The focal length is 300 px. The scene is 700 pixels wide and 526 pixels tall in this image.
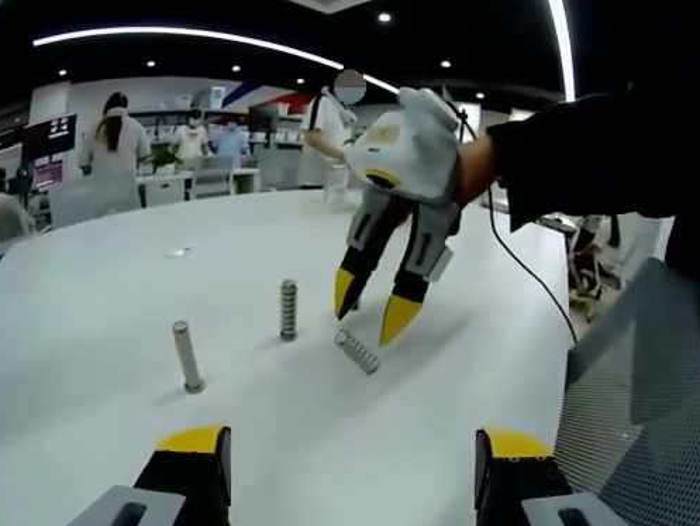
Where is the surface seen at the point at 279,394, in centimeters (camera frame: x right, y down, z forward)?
(-5.4, 9.8, 20.6)

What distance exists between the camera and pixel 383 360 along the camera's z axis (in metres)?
0.26

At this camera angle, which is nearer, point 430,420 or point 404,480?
point 404,480

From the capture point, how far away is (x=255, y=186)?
282.6 cm

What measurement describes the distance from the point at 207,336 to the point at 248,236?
0.37 meters

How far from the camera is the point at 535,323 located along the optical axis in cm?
35.2

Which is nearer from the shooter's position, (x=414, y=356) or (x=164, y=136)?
(x=414, y=356)

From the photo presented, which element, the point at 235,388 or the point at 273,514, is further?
the point at 235,388

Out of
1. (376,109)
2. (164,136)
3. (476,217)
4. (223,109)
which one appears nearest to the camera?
(476,217)

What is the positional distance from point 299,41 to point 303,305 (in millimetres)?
4835

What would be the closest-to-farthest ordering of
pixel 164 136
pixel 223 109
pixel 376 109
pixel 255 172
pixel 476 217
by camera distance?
pixel 476 217, pixel 255 172, pixel 164 136, pixel 223 109, pixel 376 109

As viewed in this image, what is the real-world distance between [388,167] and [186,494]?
20.2 cm

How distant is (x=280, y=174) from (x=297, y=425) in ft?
9.71

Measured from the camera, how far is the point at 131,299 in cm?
30.6

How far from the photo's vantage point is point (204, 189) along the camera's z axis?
8.785ft

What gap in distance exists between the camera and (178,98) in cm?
398.9

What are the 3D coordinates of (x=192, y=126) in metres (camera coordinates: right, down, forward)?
(-2.293, -2.049, 3.593)

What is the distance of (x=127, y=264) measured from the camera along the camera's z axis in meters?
0.41

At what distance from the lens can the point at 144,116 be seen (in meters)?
3.68

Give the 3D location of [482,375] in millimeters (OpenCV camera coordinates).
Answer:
(124, 104, 245)

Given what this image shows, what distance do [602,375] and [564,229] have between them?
9.735 ft

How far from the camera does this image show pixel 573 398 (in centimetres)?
22.2

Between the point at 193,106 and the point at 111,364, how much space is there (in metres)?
5.60
